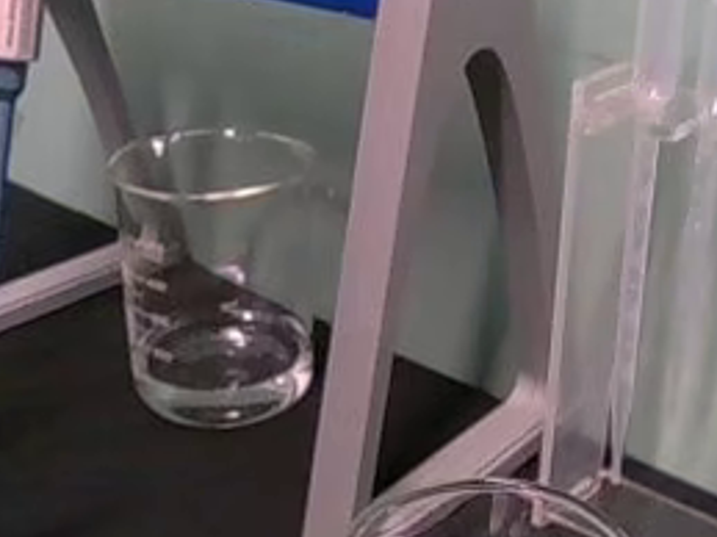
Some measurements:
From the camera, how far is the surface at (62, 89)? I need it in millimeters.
Around 711 mm.
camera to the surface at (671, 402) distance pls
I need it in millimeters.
460 mm from the camera.
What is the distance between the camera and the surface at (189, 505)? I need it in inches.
Roughly 17.9 in from the viewpoint.
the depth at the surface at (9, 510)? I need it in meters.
Around 0.451 m.
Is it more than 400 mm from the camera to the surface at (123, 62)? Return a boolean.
True
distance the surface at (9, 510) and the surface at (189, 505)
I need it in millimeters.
Around 72 mm.
